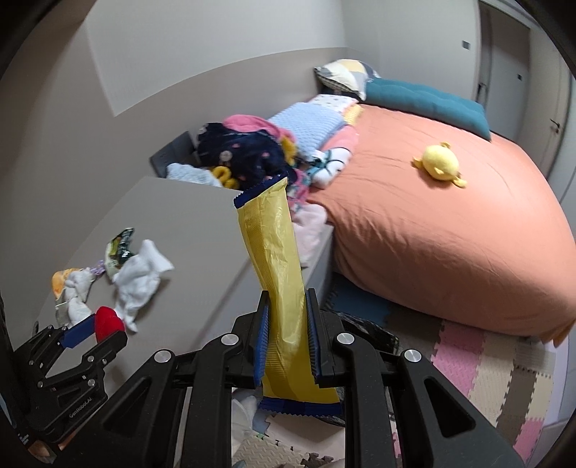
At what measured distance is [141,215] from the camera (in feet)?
1.41

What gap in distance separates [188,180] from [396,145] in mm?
1001

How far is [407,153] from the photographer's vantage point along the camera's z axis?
0.92 meters

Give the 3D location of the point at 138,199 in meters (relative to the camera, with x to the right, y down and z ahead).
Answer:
(-0.394, -0.114, 0.480)

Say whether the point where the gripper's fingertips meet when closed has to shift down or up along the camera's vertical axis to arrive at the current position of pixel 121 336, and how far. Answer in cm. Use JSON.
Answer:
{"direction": "down", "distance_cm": 4.9}

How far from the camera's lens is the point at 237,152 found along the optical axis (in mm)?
575

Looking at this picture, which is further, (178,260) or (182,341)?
(178,260)

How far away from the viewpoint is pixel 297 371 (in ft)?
0.32

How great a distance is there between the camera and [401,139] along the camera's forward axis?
3.355 feet

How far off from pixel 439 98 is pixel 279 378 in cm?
197.4

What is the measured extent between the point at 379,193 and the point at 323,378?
80.8 centimetres

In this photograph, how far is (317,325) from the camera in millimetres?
89

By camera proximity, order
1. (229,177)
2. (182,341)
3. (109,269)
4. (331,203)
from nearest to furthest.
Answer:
(182,341), (109,269), (229,177), (331,203)

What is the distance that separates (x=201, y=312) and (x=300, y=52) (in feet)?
5.11

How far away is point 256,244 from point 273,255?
0.035 feet

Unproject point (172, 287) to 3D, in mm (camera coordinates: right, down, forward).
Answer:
(-172, 68, 294)

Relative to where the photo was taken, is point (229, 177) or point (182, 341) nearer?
point (182, 341)

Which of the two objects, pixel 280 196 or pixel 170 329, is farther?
pixel 170 329

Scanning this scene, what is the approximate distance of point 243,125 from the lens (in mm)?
642

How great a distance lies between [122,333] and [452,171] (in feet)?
3.58

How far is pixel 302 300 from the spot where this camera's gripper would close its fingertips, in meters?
0.02

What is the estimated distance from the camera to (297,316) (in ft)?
0.35

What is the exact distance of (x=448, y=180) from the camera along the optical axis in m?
0.77

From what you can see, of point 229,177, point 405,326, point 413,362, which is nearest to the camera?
point 413,362

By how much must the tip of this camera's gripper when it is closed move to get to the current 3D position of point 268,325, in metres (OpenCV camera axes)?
(-0.010, 0.003, -0.029)

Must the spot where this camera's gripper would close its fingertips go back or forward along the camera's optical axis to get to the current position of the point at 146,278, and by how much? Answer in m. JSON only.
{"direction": "forward", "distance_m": 0.136}

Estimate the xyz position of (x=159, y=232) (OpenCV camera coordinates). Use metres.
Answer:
(-0.248, -0.019, 0.379)
